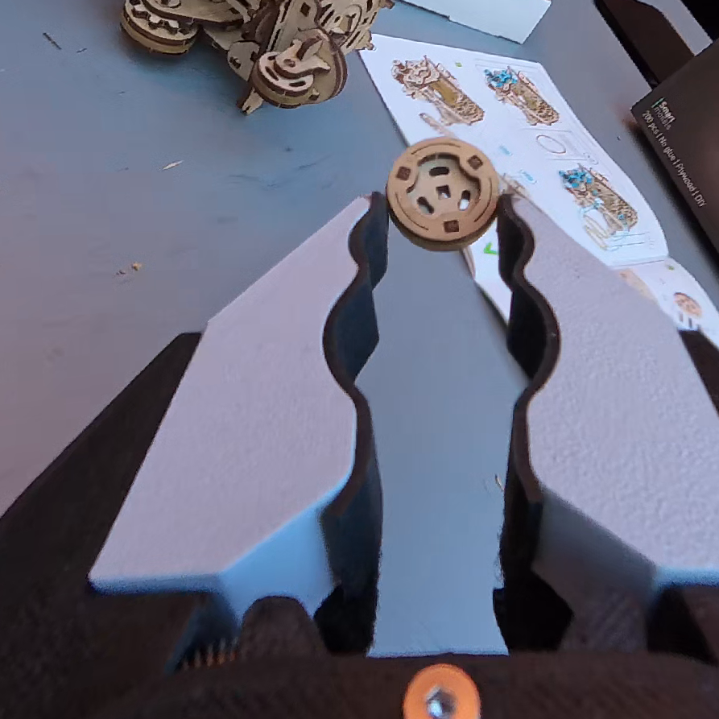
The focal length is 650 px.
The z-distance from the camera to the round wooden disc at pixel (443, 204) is 147 millimeters.
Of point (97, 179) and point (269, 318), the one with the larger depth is point (97, 179).
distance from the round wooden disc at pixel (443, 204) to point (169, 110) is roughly 144 millimeters
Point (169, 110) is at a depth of 243 millimeters.
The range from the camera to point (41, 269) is 198 millimeters.
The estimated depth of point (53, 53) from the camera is 235 millimeters.
